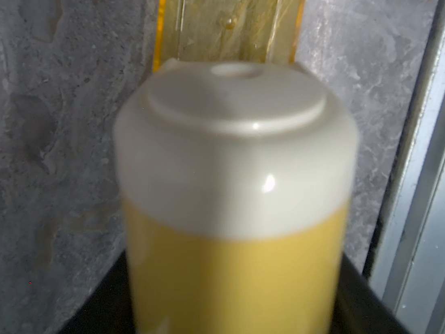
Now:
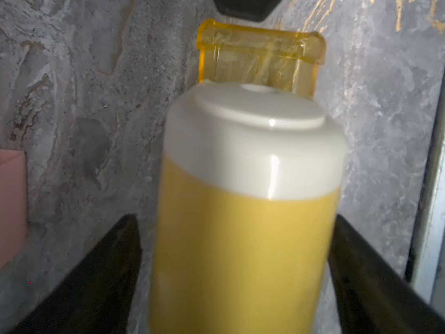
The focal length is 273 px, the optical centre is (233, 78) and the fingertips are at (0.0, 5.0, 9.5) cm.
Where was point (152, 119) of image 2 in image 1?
[105, 94]
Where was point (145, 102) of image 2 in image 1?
[95, 75]
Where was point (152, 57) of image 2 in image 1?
[100, 21]
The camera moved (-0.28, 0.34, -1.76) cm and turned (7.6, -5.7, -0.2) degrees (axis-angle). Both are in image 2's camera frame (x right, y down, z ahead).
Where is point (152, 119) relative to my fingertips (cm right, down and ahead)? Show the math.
In image 1: (105, 94)
Lens distortion: small
Corrected for the turn = (105, 94) rotated by (-7.6, 5.7, 0.2) degrees = (135, 129)
Parallax in x = 135 - 152 = -17 px
Pixels from centre = 135 - 233 = -98 px
Depth = (focal length · move right - pixels from centre · move ahead) / parallax = (273 · (-0.28) - (-98) · (-1.76)) / (-17) = (-76.44 - 172.48) / (-17) = -248.92 / (-17) = 14.6 cm
Right of the camera = (x - centre x) · depth / focal length = (152 - 233) · 14.6 / 273 = -4.3 cm
Down from the camera = (y - centre y) · depth / focal length = (119 - 78) · 14.6 / 273 = 2.2 cm
From the fingertips = (right, down, depth) - fingertips = (-4.3, 2.2, 14.6) - (0.0, 5.0, 9.5) = (-4.3, -2.8, 5.1) cm
Between the fingers? no
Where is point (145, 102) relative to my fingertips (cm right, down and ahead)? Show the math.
In image 1: (95, 75)
Lens distortion: small
Corrected for the turn = (95, 75) rotated by (-7.6, 5.7, 0.2) degrees = (127, 110)
Parallax in x = 127 - 145 = -18 px
Pixels from centre = 127 - 233 = -106 px
Depth = (focal length · move right - pixels from centre · move ahead) / parallax = (273 · (-0.28) - (-106) · (-1.76)) / (-18) = (-76.44 - 186.56) / (-18) = -263 / (-18) = 14.6 cm
Right of the camera = (x - centre x) · depth / focal length = (145 - 233) · 14.6 / 273 = -4.7 cm
Down from the camera = (y - centre y) · depth / focal length = (102 - 78) · 14.6 / 273 = 1.3 cm
From the fingertips = (right, down, depth) - fingertips = (-4.7, 1.3, 14.6) - (0.0, 5.0, 9.5) = (-4.7, -3.7, 5.1) cm
Between the fingers? no
